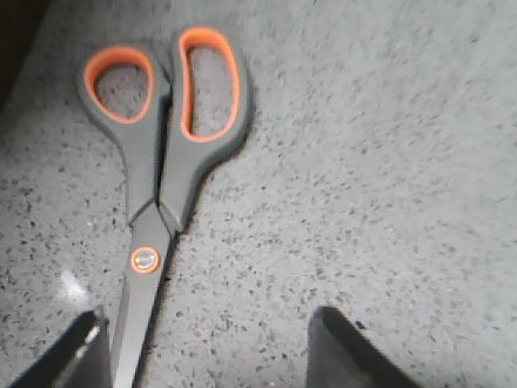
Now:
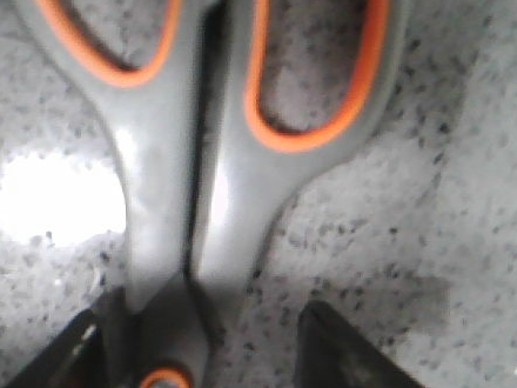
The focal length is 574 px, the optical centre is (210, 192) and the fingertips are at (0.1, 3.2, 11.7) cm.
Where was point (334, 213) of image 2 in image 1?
[232, 182]
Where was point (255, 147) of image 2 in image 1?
[186, 141]
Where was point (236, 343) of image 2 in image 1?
[186, 249]
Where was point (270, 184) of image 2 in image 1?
[194, 155]
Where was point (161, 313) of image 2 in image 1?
[143, 221]
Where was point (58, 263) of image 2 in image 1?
[90, 214]
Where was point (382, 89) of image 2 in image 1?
[241, 117]
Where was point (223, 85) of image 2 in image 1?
[171, 121]
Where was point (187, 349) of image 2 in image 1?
[157, 239]
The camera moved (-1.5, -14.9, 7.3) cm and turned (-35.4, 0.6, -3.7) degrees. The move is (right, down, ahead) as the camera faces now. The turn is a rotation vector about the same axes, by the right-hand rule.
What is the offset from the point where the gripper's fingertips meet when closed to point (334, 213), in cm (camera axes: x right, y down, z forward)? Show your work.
In image 1: (232, 182)
Lens distortion: small
Without the rotation = (232, 182) rotated by (35.4, -0.6, 3.7) degrees = (245, -229)
Shift in y = -229 - 213 = -442 px
Pixels from centre = -229 - 192 = -421 px
Depth = (focal length · move down - pixels from centre · move ahead) / shift = (574 · (-14.9) - (-421) · 7.3) / (-442) = (-8552.6 - (-3073.3)) / (-442) = -5479.3 / (-442) = 12.4 cm
Right of the camera = (x - centre x) · depth / focal length = (334 - 210) · 12.4 / 574 = 2.7 cm
Down from the camera = (y - centre y) · depth / focal length = (213 - 192) · 12.4 / 574 = 0.5 cm
From the fingertips = (right, down, depth) - fingertips = (2.7, 0.5, 12.4) - (0.1, 3.2, 11.7) = (2.6, -2.7, 0.7) cm
Between the fingers? no
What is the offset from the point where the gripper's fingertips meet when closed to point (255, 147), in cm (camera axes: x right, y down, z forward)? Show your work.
In image 1: (186, 141)
Lens distortion: small
Without the rotation = (186, 141) rotated by (35.4, -0.6, 3.7) degrees = (190, -300)
Shift in y = -300 - 147 = -447 px
Pixels from centre = -300 - 192 = -492 px
Depth = (focal length · move down - pixels from centre · move ahead) / shift = (574 · (-14.9) - (-492) · 7.3) / (-447) = (-8552.6 - (-3591.6)) / (-447) = -4961 / (-447) = 11.1 cm
Right of the camera = (x - centre x) · depth / focal length = (255 - 210) · 11.1 / 574 = 0.9 cm
Down from the camera = (y - centre y) · depth / focal length = (147 - 192) · 11.1 / 574 = -0.9 cm
From the fingertips = (right, down, depth) - fingertips = (0.9, -0.9, 11.1) - (0.1, 3.2, 11.7) = (0.8, -4.1, -0.6) cm
Between the fingers? no
